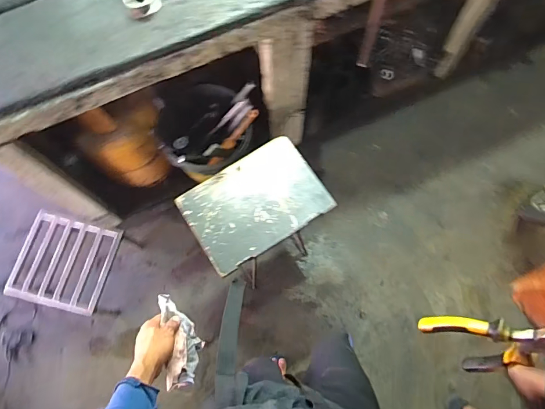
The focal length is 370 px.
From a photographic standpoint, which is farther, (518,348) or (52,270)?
(52,270)

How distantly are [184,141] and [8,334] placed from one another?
1.123 meters

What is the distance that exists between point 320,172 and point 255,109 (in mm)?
578

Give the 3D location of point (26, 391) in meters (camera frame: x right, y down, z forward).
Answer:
(-0.973, 0.742, 1.462)

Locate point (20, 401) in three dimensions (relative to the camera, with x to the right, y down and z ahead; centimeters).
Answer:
(-98.9, 77.4, 144.8)

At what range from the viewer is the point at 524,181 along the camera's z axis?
1626 mm

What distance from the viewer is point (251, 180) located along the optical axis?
1.116m

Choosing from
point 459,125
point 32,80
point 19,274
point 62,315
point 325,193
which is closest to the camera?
point 32,80

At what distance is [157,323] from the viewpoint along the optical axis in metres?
0.728

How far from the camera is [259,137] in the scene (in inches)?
55.87

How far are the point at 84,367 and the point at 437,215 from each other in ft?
5.290

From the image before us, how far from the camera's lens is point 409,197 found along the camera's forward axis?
1.648 meters

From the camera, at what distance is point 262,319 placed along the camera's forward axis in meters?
1.533

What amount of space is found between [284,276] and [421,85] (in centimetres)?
107.9

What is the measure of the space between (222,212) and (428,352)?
1002 mm

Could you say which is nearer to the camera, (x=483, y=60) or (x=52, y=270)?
(x=52, y=270)

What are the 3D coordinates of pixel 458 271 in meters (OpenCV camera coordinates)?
(0.816, 0.291, 1.616)

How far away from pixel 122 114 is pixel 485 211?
153.8cm

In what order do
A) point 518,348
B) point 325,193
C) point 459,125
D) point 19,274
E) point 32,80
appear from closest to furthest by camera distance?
point 518,348, point 32,80, point 325,193, point 19,274, point 459,125

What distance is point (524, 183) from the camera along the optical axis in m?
1.626

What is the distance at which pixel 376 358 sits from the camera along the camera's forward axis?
4.825 ft

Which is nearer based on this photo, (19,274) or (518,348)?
(518,348)

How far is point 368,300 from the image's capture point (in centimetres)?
151.8
